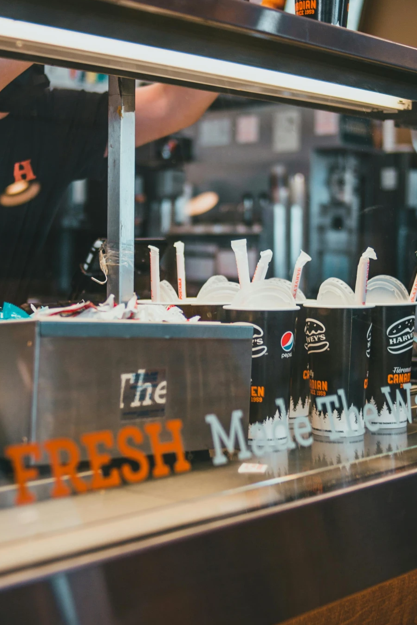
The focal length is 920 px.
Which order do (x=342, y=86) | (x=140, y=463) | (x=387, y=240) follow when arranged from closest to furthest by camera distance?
(x=140, y=463)
(x=342, y=86)
(x=387, y=240)

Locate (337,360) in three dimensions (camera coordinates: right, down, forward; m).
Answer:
(0.18, 0.07, 1.28)

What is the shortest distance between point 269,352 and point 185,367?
0.54 ft

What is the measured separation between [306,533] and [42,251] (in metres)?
2.92

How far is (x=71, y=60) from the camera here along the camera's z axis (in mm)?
1123

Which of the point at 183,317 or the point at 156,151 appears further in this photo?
the point at 156,151

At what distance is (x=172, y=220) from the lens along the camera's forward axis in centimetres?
527

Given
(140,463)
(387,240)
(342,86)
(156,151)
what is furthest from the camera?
(156,151)

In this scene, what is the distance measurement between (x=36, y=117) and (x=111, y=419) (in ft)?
5.36

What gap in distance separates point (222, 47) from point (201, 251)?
13.1ft

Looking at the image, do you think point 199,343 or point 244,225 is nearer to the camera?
point 199,343

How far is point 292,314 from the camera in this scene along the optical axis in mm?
1193

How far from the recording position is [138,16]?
100 cm

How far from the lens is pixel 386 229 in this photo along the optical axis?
78.1 inches

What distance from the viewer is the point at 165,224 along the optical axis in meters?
5.23

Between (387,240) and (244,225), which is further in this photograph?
(244,225)

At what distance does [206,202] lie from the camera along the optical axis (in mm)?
5427

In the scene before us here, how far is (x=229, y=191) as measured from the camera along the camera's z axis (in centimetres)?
553

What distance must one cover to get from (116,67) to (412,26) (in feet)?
15.2

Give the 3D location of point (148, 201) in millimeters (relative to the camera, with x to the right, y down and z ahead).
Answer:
(-334, -618, 5087)

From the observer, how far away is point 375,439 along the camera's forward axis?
51.8 inches

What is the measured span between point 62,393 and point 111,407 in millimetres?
60

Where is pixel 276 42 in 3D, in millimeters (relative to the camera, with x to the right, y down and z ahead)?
(85, -337, 1147)
